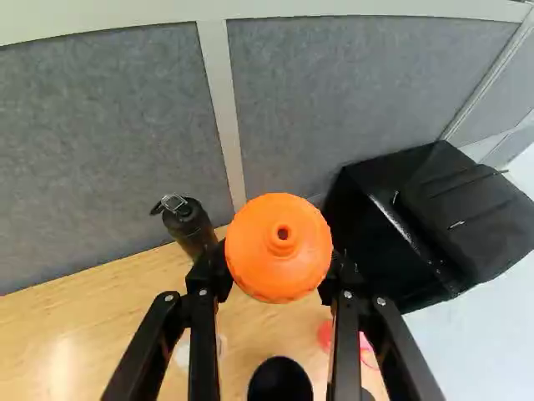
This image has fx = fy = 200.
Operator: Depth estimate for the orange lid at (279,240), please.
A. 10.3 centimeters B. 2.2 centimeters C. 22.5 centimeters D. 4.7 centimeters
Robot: A. 10.3 centimeters
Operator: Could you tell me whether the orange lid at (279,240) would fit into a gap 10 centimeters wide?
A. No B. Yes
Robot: B. Yes
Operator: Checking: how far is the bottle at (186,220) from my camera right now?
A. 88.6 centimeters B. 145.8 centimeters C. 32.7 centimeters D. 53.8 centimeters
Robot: C. 32.7 centimeters
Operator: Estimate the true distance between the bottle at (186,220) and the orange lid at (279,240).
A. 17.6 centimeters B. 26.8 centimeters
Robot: B. 26.8 centimeters
